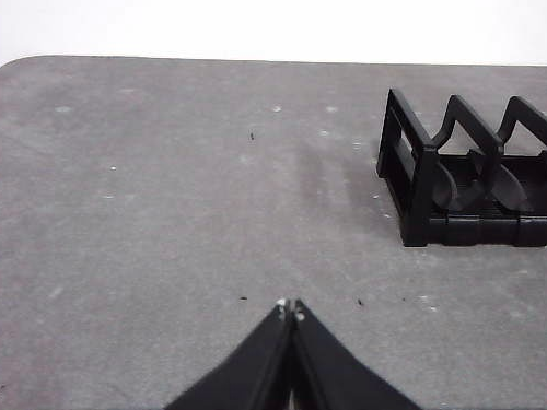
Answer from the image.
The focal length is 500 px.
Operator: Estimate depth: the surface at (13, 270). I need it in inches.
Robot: About 13 in.
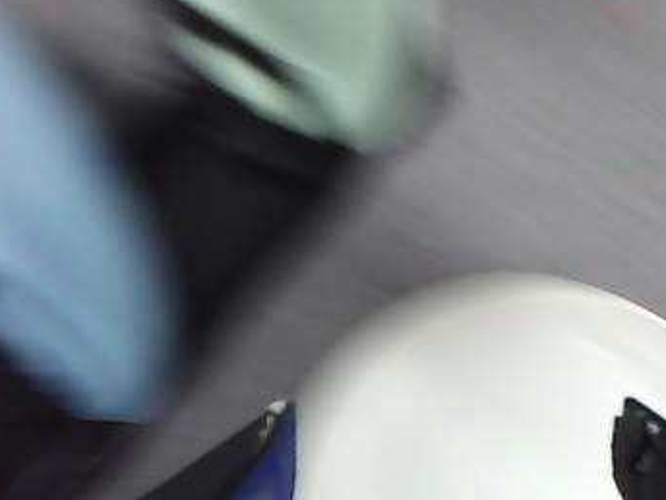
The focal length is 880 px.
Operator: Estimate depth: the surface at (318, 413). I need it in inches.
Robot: About 15 in.
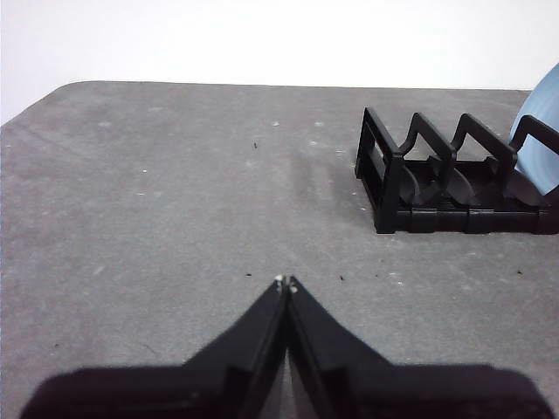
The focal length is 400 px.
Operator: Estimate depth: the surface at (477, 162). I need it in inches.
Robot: About 18 in.
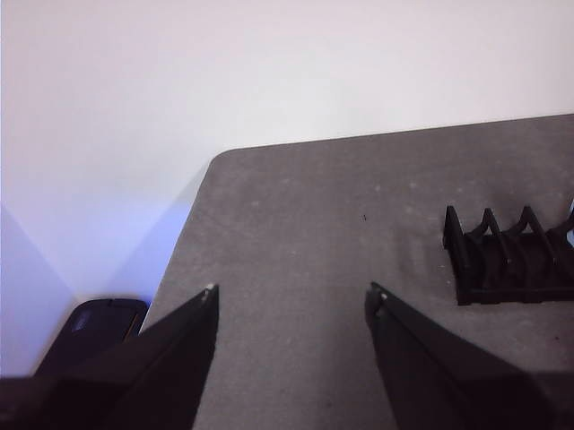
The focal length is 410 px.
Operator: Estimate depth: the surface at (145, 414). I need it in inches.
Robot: About 3 in.
